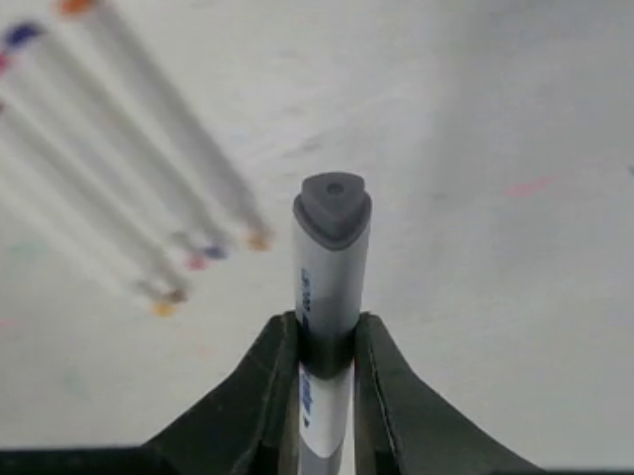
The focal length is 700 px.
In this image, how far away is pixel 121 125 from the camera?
0.248 metres

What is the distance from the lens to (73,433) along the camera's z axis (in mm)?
387

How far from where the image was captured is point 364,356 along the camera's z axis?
0.398ft

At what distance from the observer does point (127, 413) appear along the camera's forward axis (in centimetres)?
36.0

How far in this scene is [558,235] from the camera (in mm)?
226

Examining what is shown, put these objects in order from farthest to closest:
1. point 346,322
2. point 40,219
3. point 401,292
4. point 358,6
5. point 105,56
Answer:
point 40,219
point 401,292
point 105,56
point 358,6
point 346,322

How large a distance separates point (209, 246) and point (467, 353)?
107mm

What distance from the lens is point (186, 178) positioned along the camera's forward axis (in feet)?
0.835

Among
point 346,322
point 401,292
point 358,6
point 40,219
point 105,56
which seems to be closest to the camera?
point 346,322

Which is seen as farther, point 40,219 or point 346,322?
point 40,219

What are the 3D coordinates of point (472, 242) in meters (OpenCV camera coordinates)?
(0.053, 0.002, 0.236)

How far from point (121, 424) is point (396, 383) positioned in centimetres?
29.4

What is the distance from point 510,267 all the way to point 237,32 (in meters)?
0.119

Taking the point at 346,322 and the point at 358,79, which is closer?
the point at 346,322

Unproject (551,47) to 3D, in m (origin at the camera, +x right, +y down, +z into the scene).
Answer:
(0.065, -0.053, 0.189)

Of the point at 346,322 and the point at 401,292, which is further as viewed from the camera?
the point at 401,292

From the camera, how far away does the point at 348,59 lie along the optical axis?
209 mm

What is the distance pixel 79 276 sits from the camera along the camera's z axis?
0.304m

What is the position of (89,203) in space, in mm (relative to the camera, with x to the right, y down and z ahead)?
(-88, -13, 274)

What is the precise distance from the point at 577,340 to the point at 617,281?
3.0cm

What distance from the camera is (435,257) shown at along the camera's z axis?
245 mm

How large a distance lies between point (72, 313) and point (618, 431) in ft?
0.777

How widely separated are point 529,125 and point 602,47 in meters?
0.031
